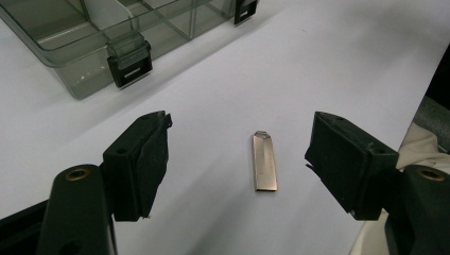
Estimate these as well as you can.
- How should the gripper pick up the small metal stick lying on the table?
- Close the jaws gently on its two long sides and lift it straight up.
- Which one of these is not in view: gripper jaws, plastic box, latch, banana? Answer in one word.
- Banana
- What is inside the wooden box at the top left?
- The box is clear plastic, not wooden, and looks empty.
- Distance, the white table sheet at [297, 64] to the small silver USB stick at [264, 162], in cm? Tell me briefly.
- Just about 10.2 cm.
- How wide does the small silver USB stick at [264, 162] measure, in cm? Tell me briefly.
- Probably around 1.4 cm.
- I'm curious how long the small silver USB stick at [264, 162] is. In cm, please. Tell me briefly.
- Roughly 3.9 cm.
